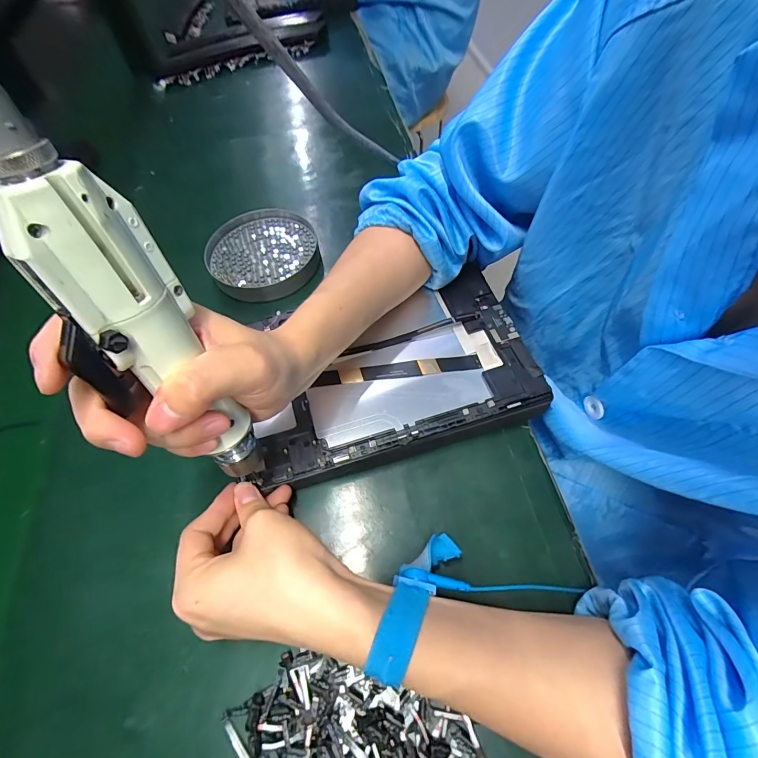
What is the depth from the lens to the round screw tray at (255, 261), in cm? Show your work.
Opposite edges: (203, 257), (321, 257)
Real size across the line of sight ≈ 12.4 cm
Apparent size = 321 − 203 = 118 px
Focal length ≈ 400 px
Depth = focal length × real size ÷ apparent size = 400 × 12.4 ÷ 118 = 42.0 cm
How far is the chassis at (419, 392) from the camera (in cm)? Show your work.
Opposite edges: (249, 478), (520, 337)
Real size across the line of sight ≈ 25.2 cm
Apparent size = √((520 − 249)² + (478 − 337)²) = 305 px
Depth = focal length × real size ÷ apparent size = 400 × 25.2 ÷ 305 = 33.0 cm
